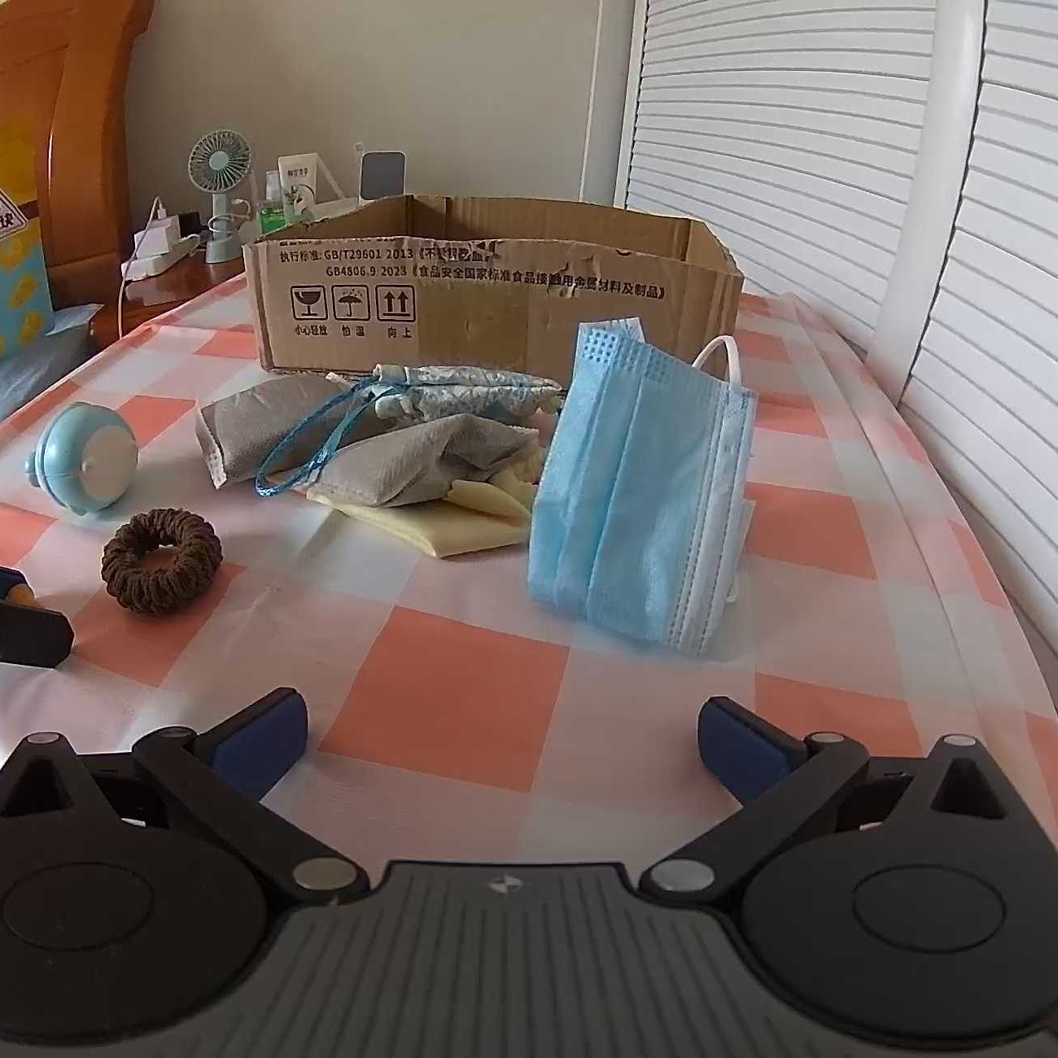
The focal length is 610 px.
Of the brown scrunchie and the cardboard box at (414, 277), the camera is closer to the brown scrunchie.
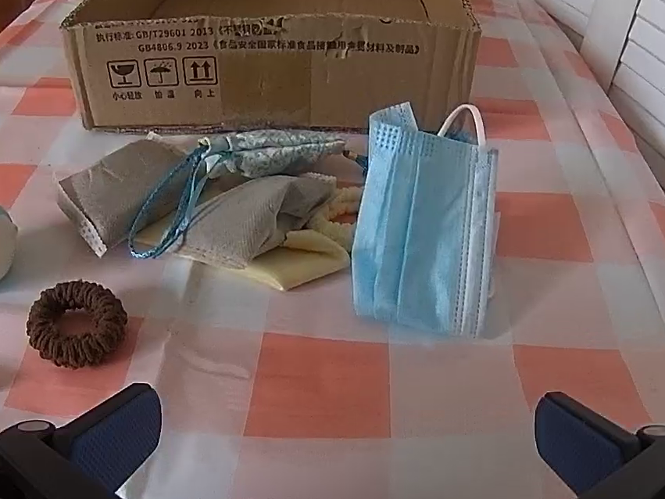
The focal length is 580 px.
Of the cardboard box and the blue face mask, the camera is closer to the blue face mask.
